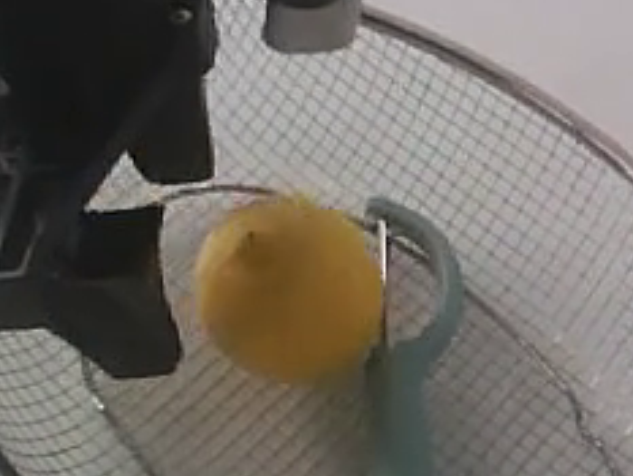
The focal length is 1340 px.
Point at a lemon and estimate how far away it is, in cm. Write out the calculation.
Position in the image: (289, 286)
Endpoints: (289, 197), (289, 382)
Size in pixels = 382 - 197 = 185 px
Real size ≈ 5.8 cm
Depth = focal length · real size / size in pixels = 1340 · 5.8 / 185 = 42.0 cm
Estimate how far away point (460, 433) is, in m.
0.450
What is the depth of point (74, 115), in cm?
31.4
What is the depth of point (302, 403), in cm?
45.1
